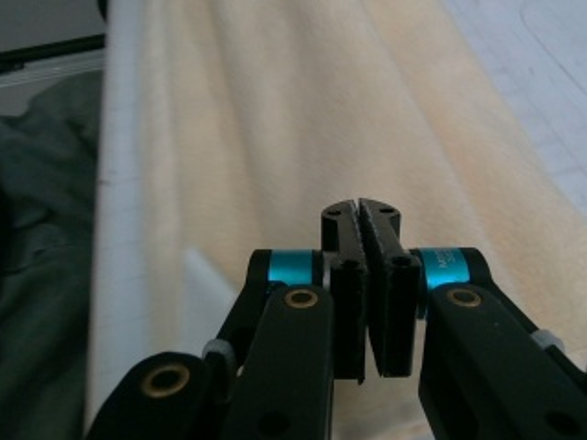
Operator: What depth would a depth sensor at the camera report for the spot at 182,154, in millimeters? Number only.
Robot: 222
Operator: How far off is the spot at 217,329 from whoever took this picture, in millimeters? Number only.
Robot: 169
Operator: What's the distance from my viewpoint to the spot at 450,263, in millimeters? Number only.
Robot: 81
Operator: Report the depth value at the spot at 85,167. Use millimeters. Number only.
Robot: 303
Operator: Tell me how far into the scene the spot at 134,266 sits, measured from the camera. Use millimeters. Number only.
Robot: 190
